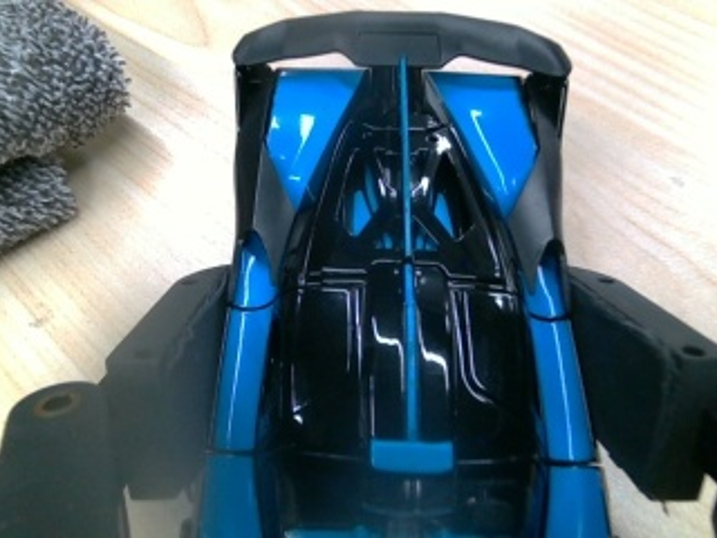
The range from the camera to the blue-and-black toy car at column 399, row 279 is 7.2 cm.
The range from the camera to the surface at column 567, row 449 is 6.8 cm.
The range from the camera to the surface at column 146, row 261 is 11.9 cm.
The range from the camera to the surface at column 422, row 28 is 8.5 cm.
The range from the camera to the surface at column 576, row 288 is 7.9 cm.
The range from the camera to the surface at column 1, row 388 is 10.6 cm.
